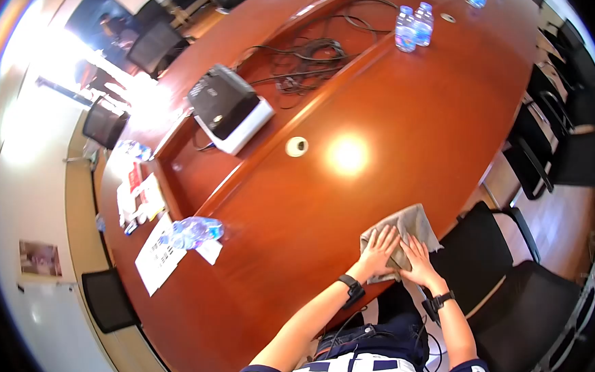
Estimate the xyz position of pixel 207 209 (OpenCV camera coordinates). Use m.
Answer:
(-0.319, 0.082, 0.693)

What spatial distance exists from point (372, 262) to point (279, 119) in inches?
22.51

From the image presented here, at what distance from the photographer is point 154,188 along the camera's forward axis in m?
0.77

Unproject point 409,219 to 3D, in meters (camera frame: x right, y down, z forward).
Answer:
(0.294, 0.090, 0.492)

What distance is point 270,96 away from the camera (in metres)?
0.75

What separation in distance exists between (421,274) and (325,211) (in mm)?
318

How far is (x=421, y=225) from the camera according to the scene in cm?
48.0

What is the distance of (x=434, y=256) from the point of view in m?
0.75

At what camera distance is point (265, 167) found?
66.1 cm

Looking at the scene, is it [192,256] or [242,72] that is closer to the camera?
[192,256]

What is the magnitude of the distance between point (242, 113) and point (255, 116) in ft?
0.23

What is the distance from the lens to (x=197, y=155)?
0.82m

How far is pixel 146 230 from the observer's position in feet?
2.51

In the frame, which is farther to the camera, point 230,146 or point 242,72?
point 242,72

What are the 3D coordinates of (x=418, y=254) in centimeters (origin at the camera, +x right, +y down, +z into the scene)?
(31.6, 18.2, 46.6)

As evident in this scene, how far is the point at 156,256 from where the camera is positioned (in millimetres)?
727

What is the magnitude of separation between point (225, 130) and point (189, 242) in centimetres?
37.0

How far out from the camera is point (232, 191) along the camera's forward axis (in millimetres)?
678

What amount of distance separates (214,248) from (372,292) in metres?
0.51

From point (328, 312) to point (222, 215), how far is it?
0.47 metres
